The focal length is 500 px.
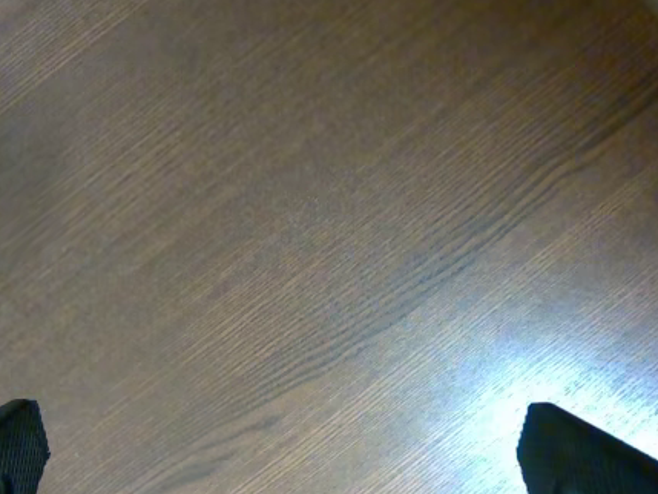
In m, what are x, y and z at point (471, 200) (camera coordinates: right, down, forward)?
(0.094, -0.031, 0.342)

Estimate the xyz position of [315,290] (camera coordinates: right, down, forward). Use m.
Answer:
(-0.010, 0.028, 0.327)

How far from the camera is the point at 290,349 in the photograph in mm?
323

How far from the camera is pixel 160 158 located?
12.62 inches

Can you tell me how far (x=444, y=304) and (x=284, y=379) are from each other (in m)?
0.115

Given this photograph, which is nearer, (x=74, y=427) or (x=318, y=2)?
(x=74, y=427)

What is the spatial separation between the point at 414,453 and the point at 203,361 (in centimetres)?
14.9

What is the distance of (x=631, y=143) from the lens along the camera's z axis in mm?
356

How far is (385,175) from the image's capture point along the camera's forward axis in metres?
0.336

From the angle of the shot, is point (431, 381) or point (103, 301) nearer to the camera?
point (103, 301)

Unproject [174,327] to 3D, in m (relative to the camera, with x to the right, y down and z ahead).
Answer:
(-0.101, 0.052, 0.315)

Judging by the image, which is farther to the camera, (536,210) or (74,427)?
(536,210)

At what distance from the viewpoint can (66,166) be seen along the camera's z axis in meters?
0.313

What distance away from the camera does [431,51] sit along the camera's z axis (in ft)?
1.132

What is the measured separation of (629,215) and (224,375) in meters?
0.289

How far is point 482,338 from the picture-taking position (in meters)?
0.337

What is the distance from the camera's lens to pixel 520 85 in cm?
35.0

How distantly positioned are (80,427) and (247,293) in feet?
0.451

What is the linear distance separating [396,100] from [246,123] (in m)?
0.102

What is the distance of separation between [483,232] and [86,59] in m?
0.291

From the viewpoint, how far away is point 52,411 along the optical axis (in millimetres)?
303
